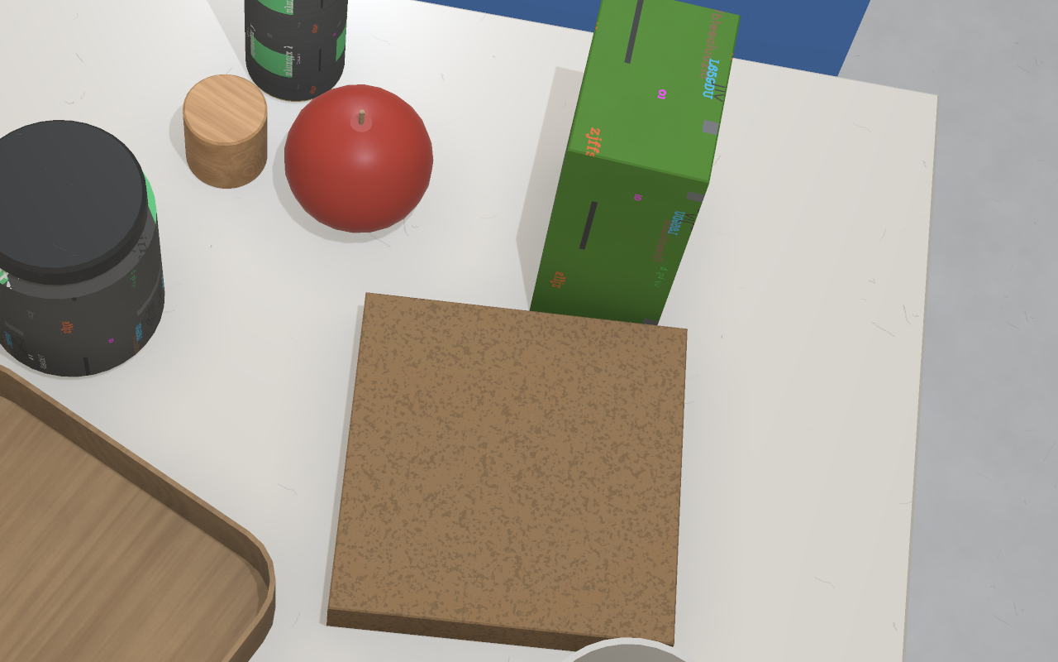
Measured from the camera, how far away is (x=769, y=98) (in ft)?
3.821

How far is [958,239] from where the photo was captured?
204.9 cm

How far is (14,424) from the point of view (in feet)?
3.375

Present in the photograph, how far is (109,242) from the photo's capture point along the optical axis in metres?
0.958

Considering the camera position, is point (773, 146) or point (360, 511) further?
point (773, 146)

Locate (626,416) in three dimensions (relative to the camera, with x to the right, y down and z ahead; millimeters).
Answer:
(48, 42, 1040)

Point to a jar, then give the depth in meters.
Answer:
(76, 250), 0.955 meters

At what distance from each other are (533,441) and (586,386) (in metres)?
0.041

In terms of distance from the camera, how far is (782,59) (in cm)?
161.0

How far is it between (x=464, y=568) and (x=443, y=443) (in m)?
0.065

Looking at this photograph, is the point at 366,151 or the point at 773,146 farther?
the point at 773,146

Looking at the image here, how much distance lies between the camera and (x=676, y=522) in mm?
1018

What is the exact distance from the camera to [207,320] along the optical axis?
1.068 meters

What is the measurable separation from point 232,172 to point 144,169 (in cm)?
5.1

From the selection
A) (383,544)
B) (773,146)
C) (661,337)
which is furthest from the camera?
(773,146)

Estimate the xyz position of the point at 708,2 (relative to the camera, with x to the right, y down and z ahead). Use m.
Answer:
(0.133, -0.243, 1.558)

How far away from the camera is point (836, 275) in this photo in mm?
1119

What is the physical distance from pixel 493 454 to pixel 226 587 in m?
0.142
